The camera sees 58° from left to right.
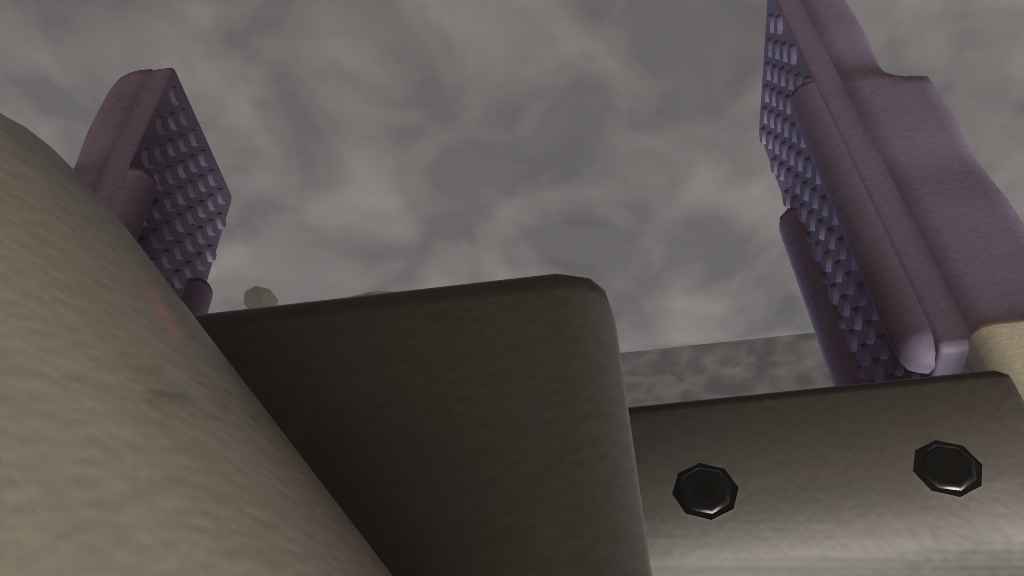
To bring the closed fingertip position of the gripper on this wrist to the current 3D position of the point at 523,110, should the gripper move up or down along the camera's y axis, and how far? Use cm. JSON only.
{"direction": "up", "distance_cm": 3.2}

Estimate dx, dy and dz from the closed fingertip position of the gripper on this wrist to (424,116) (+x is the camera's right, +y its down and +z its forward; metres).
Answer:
(-0.026, -0.030, 0.176)

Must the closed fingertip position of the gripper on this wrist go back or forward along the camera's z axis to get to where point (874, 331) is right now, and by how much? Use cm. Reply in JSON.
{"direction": "back", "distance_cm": 4.7}

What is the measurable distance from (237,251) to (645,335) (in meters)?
0.18

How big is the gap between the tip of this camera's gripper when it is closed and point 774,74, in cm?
4.8

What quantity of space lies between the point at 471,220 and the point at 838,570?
0.31m

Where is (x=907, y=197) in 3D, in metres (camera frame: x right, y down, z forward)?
(0.044, -0.010, 0.103)

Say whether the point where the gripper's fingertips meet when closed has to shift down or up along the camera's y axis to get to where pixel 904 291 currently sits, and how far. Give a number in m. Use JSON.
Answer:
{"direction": "down", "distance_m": 0.032}

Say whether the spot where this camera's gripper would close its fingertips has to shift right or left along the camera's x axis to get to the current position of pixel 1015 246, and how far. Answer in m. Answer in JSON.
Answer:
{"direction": "right", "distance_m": 0.058}

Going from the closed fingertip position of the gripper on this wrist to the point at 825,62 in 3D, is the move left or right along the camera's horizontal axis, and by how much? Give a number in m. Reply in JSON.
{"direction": "right", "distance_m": 0.048}

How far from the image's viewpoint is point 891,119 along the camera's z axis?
11.2 cm

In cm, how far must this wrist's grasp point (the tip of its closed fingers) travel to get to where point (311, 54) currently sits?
17.6

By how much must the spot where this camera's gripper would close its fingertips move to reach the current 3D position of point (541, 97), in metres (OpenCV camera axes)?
(0.016, -0.036, 0.172)

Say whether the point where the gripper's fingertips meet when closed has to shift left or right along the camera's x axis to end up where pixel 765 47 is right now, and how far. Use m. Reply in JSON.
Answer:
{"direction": "right", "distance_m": 0.046}

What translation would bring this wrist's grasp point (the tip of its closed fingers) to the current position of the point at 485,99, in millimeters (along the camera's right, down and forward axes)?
(-4, -35, 172)

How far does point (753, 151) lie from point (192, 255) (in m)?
0.25

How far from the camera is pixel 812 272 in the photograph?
128 mm

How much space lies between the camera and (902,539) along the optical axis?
6.4 cm

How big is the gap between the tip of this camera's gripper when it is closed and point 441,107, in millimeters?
178

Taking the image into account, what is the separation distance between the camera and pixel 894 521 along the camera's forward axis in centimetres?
6.5
